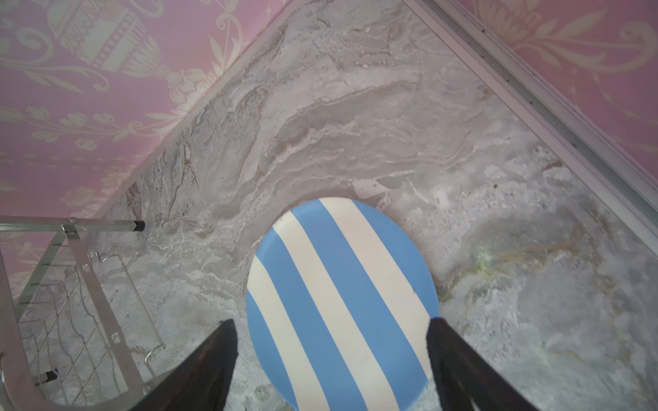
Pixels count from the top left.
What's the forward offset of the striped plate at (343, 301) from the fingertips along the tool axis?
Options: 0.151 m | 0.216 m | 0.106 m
0.106 m
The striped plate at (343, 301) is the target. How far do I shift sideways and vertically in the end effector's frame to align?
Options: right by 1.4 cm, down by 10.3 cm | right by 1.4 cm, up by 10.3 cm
right by 1.4 cm, down by 10.3 cm
